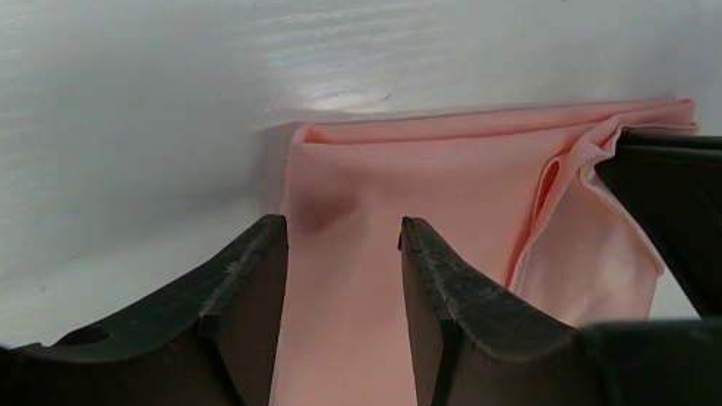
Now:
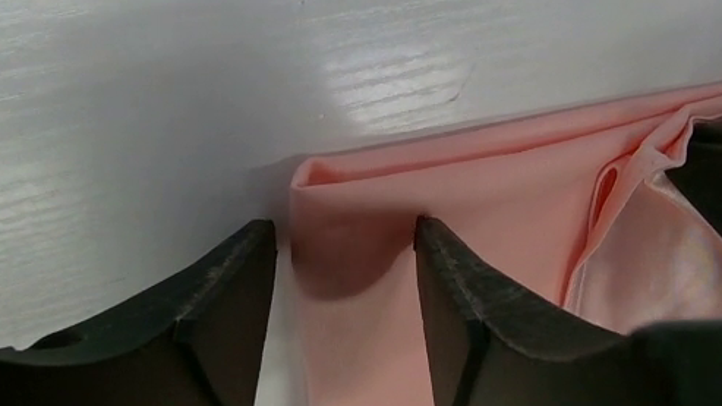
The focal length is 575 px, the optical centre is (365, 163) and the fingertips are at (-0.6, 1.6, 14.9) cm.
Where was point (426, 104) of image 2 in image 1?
[363, 101]
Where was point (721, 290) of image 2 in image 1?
[637, 284]
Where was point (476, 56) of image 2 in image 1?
[408, 60]
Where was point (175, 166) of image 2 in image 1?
[136, 148]
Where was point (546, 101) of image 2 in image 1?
[471, 103]
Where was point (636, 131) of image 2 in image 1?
[574, 131]
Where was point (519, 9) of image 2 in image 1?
[444, 20]
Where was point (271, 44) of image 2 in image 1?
[226, 41]
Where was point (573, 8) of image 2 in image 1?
[491, 22]
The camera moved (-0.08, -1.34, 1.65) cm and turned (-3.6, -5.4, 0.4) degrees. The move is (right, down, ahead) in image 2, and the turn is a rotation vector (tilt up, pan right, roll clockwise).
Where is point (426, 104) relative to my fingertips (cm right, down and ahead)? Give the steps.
Same point in image 1: (363, 101)
Lens distortion: small
Without the rotation = (363, 101) rotated by (3.6, 5.4, -0.4) degrees = (417, 64)
Parallax in y = 64 − 104 = -40 px
Pixels from centre = 64 − 163 = -99 px
Depth = (focal length × move down − pixels from centre × move ahead) / parallax = (575 × (-1.34) − (-99) × 1.65) / (-40) = (-770.5 − (-163.35)) / (-40) = -607.15 / (-40) = 15.2 cm
Right of the camera = (x − centre x) × depth / focal length = (426 − 365) × 15.2 / 575 = 1.6 cm
Down from the camera = (y − centre y) × depth / focal length = (104 − 163) × 15.2 / 575 = -1.6 cm
Offset = (right, down, depth) − fingertips = (1.6, -1.6, 15.2) − (-0.6, 1.6, 14.9) = (2.2, -3.2, 0.3) cm
Would closing now pinch that exact spot? no
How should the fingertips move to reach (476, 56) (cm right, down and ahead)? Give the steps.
Same point in image 1: (408, 60)
Lens distortion: small
Without the rotation = (408, 60) rotated by (3.6, 5.4, -0.4) degrees = (463, 20)
Parallax in y = 20 − 56 = -36 px
Pixels from centre = 20 − 163 = -143 px
Depth = (focal length × move down − pixels from centre × move ahead) / parallax = (575 × (-1.34) − (-143) × 1.65) / (-36) = (-770.5 − (-235.95)) / (-36) = -534.55 / (-36) = 14.8 cm
Right of the camera = (x − centre x) × depth / focal length = (476 − 365) × 14.8 / 575 = 2.9 cm
Down from the camera = (y − centre y) × depth / focal length = (56 − 163) × 14.8 / 575 = -2.8 cm
Offset = (right, down, depth) − fingertips = (2.9, -2.8, 14.8) − (-0.6, 1.6, 14.9) = (3.5, -4.4, -0.1) cm
Would closing now pinch that exact spot? no
